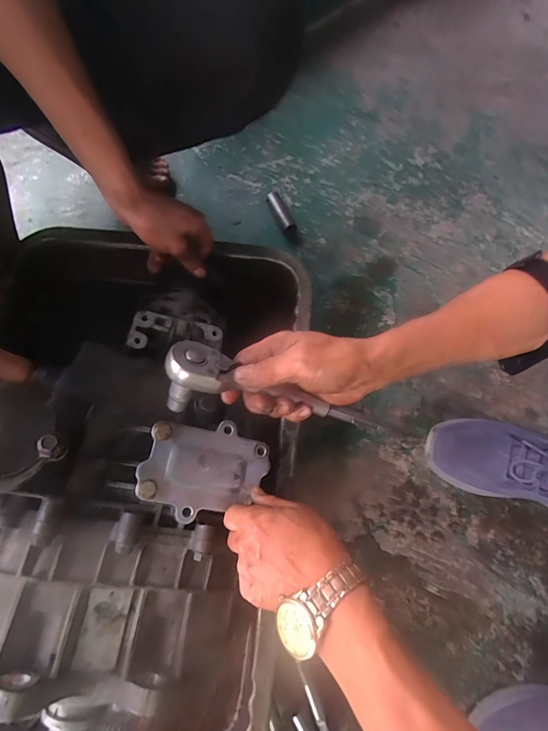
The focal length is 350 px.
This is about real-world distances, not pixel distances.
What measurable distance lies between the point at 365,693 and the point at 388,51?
3.512 feet

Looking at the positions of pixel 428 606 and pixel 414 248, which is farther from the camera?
pixel 414 248

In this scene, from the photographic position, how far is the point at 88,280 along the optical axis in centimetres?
53.3

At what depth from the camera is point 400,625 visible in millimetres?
443

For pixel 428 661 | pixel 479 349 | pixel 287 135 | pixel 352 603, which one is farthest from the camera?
pixel 287 135

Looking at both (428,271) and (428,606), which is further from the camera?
(428,271)

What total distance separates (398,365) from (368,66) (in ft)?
2.672

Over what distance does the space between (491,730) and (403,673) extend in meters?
0.303

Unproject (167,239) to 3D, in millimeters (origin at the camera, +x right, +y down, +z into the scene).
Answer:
(-118, -140, 393)

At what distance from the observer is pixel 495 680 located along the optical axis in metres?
0.424

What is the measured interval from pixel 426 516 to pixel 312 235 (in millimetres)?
489

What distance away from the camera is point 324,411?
0.330 metres

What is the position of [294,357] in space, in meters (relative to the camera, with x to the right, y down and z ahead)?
(0.016, -0.006, 0.276)

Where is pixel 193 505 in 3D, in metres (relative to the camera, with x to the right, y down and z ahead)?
(-0.076, 0.132, 0.333)

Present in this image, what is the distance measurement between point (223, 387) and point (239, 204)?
0.466 m

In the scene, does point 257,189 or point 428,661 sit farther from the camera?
point 257,189

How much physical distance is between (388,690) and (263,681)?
0.181 m

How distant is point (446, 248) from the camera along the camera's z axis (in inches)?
24.64

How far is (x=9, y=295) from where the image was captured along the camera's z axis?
0.504 m

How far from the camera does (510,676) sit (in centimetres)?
42.4

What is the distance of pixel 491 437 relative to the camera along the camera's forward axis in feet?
1.562

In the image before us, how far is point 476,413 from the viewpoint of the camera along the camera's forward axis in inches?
21.14

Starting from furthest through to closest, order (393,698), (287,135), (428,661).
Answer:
(287,135)
(428,661)
(393,698)
